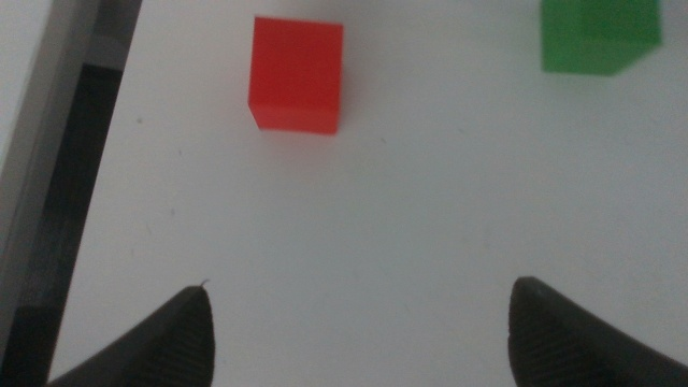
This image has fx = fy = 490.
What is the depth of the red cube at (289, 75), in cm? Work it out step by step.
True size ≈ 5.0 cm
Endpoints: (251, 72), (341, 79)
Size in pixels = √((341 - 251)² + (79 - 72)²) = 90 px
Distance from the camera = focal length × true size / size in pixels = 490 × 5.0 / 90 = 27.2 cm
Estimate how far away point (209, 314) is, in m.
0.116
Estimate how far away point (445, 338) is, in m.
0.309
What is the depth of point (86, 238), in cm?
30.4
